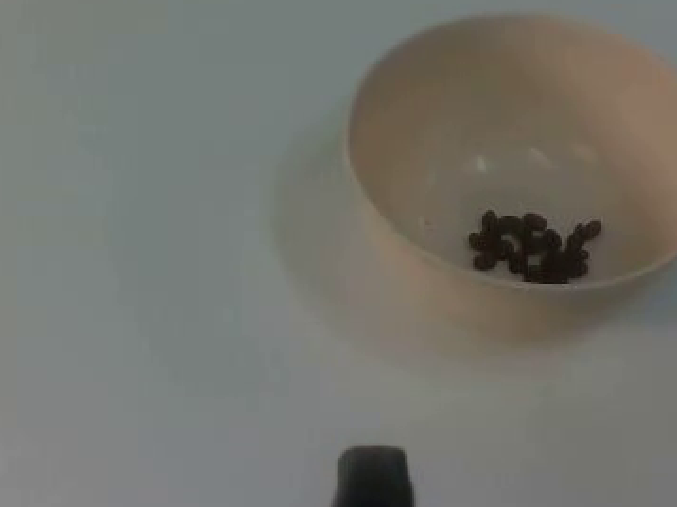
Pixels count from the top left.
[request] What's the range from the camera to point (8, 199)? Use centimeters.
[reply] Approx. 51.0 cm
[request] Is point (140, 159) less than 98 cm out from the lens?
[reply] Yes
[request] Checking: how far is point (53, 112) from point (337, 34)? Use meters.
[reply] Approx. 0.147 m
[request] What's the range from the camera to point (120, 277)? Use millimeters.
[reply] Approx. 486 mm
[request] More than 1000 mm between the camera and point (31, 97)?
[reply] No
